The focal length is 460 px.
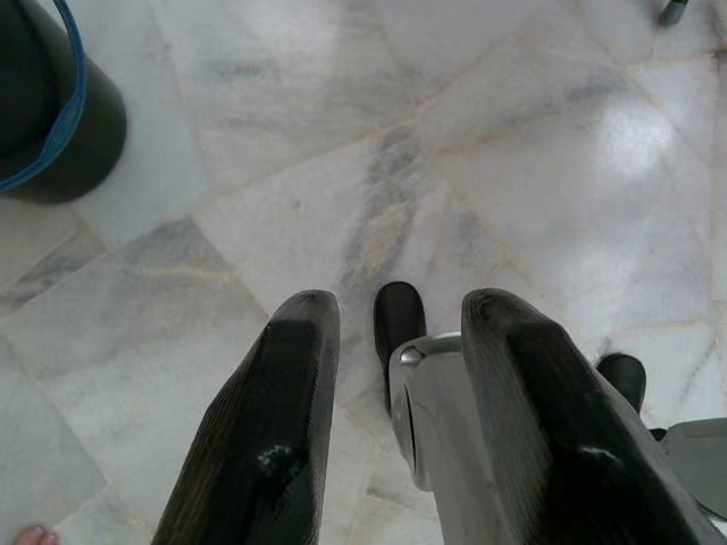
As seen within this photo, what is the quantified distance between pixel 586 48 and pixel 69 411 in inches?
36.85

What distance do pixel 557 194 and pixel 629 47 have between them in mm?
258

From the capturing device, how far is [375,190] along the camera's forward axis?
66.4 cm

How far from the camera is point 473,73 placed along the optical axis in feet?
2.241

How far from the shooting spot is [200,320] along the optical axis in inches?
25.96

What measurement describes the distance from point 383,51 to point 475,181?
0.789 feet

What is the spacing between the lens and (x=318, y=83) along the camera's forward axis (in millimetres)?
682

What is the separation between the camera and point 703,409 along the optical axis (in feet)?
2.088

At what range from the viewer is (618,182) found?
0.668m

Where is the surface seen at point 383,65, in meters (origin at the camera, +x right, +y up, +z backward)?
(0.026, 0.309, -0.684)

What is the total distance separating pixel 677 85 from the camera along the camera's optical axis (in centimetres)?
68.2

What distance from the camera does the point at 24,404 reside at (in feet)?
2.186

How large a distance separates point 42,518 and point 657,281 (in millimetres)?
944

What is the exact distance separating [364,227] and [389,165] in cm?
9.9

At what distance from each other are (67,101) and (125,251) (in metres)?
0.222

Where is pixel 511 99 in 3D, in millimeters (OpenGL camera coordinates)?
(217, 257, -679)

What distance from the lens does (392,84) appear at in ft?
2.235

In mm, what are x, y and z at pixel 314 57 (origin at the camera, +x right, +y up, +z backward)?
(-78, 322, -686)
